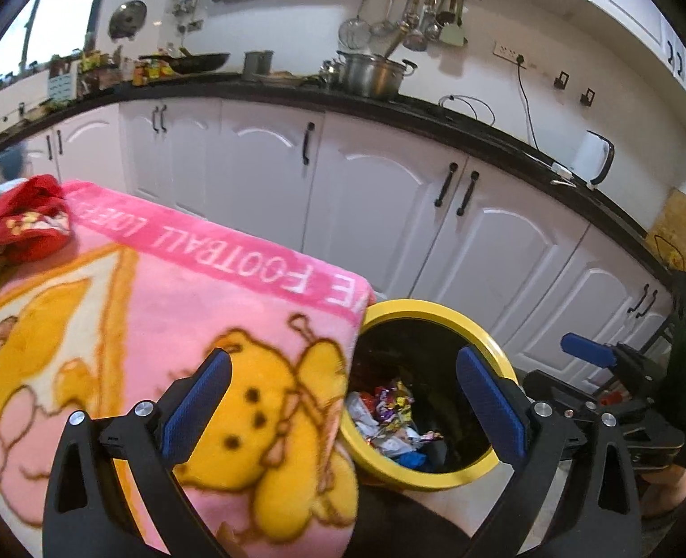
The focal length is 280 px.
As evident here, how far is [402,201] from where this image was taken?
2.340 feet

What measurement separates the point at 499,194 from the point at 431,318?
16.56 inches

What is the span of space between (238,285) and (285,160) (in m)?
0.606

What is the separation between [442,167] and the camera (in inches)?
24.34

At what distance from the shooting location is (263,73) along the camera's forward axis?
92.9cm

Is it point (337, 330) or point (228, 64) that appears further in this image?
point (228, 64)

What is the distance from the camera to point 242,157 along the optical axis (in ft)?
2.697

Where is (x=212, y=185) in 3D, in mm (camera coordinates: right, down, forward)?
(-510, -364, 945)

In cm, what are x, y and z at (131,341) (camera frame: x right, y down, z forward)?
(-20.5, 6.2, 20.5)

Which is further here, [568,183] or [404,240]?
[404,240]

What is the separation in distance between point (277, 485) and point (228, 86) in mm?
978

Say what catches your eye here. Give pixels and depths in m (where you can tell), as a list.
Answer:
- blue scrap (412, 460): 0.394 m
- pink blanket (162, 283): 0.269 m
- red cloth (23, 220)
- yellow-rimmed dark trash bin (430, 305): 0.407 m

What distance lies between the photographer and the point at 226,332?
24.6 centimetres

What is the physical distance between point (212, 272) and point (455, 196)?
0.598 metres

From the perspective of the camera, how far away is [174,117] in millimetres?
819

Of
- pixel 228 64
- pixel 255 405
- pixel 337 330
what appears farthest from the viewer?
pixel 228 64

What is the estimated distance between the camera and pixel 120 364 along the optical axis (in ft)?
0.604

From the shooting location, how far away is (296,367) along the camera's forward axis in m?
0.235
